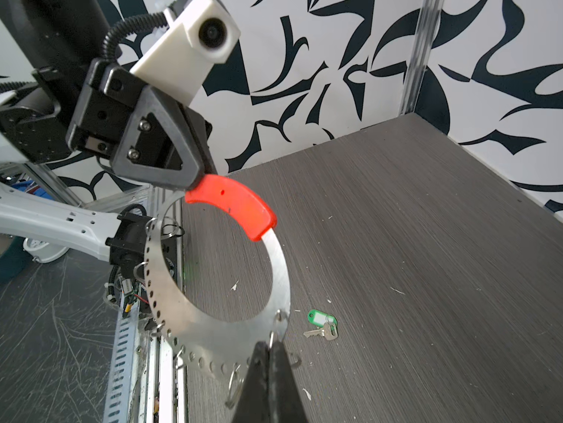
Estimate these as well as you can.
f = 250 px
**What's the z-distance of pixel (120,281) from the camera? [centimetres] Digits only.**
44.6

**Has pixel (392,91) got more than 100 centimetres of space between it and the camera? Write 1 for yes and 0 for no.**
0

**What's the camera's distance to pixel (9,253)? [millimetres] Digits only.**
530

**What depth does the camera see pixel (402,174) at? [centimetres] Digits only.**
61.0

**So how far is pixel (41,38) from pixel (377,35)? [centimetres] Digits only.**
70.1

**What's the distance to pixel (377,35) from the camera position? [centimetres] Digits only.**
64.7

